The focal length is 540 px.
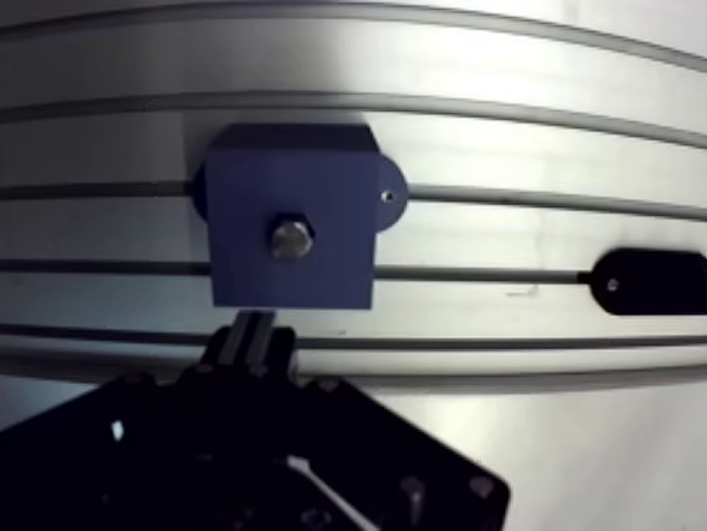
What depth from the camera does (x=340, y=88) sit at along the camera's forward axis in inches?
10.90

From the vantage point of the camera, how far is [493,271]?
32.9cm

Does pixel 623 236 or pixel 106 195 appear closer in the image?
pixel 106 195

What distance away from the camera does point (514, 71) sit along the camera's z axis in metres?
0.28

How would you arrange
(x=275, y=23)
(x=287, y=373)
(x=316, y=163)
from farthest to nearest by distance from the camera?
(x=275, y=23), (x=316, y=163), (x=287, y=373)

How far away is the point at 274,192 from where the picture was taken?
8.96 inches

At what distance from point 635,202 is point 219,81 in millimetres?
264

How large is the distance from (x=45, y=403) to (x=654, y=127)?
1.487ft

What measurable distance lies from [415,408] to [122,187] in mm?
235

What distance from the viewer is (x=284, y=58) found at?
0.27m

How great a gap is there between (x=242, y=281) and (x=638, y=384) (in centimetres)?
29.7

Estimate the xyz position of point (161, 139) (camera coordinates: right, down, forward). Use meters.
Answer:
(-0.107, -0.071, 0.284)

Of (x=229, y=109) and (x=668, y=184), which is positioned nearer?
(x=229, y=109)

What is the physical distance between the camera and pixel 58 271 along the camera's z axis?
0.31m

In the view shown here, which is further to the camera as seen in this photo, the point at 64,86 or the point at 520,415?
the point at 520,415

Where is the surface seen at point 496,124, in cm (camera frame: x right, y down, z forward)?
(7.9, -7.8, 28.7)

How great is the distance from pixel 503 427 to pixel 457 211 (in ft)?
0.53

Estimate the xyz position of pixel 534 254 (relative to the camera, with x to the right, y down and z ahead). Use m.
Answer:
(0.111, -0.007, 0.320)

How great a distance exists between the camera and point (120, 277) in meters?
0.32

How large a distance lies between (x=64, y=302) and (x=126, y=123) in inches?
5.08

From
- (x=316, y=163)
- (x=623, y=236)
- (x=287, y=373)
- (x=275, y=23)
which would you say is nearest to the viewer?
(x=287, y=373)

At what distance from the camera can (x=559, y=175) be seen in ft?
0.98

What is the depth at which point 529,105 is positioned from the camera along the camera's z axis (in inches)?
11.17
